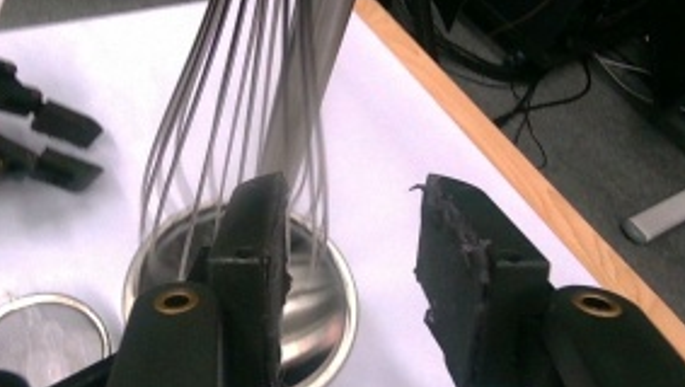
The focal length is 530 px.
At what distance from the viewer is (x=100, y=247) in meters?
0.33

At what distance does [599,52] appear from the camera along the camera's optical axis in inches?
76.73

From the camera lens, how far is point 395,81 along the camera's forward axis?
501 millimetres

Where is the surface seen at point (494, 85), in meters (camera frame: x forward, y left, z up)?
(1.698, -0.475, 0.339)

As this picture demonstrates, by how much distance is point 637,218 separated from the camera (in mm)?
1449

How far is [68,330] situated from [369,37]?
382 millimetres

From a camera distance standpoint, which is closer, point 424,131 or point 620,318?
point 620,318

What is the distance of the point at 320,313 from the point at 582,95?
1710mm

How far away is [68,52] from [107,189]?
0.475ft

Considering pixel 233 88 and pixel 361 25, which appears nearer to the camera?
pixel 233 88

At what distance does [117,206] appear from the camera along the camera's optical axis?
34.5 cm

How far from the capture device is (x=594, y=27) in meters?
1.74

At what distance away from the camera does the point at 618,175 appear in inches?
62.55

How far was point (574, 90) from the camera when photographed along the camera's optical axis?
180.2 centimetres

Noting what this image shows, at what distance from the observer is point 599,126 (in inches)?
67.38

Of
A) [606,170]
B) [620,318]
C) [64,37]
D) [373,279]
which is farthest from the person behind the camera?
[606,170]

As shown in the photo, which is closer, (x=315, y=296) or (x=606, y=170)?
(x=315, y=296)

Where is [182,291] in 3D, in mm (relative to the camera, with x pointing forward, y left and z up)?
(69, 21, -13)

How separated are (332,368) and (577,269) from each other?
8.59 inches

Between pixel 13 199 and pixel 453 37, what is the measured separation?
63.58 inches

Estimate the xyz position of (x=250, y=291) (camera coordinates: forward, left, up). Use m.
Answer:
(0.071, 0.013, -0.013)

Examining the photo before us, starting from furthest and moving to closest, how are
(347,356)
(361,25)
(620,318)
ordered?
(361,25)
(347,356)
(620,318)

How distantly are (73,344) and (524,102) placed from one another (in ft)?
5.27
